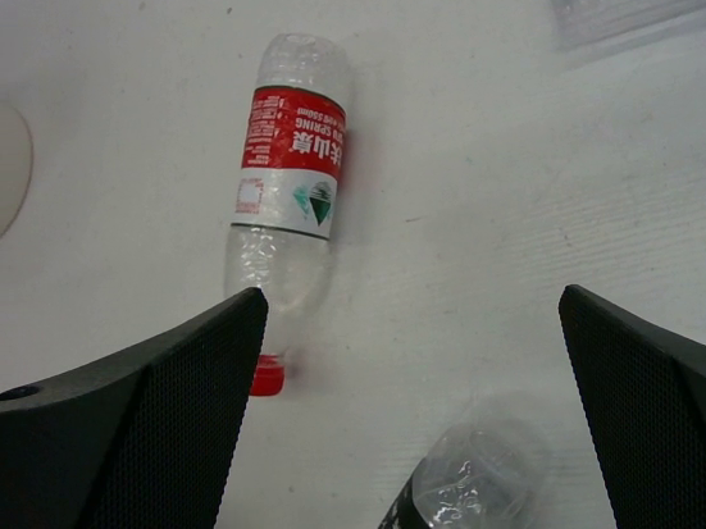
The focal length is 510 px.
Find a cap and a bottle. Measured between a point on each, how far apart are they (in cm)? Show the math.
Cap: pixel (269, 375), depth ≈ 30.5 cm
Bottle: pixel (277, 252), depth ≈ 29.8 cm
Difference across the image ≈ 7.5 cm
Depth difference = 30.5 − 29.8 = 0.7 cm
Distance = √(difference across the image² + depth difference²) = √(7.5² + 0.7²) = 7.5 cm
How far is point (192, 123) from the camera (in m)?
0.413
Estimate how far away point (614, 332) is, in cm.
10.9
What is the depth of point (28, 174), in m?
0.476
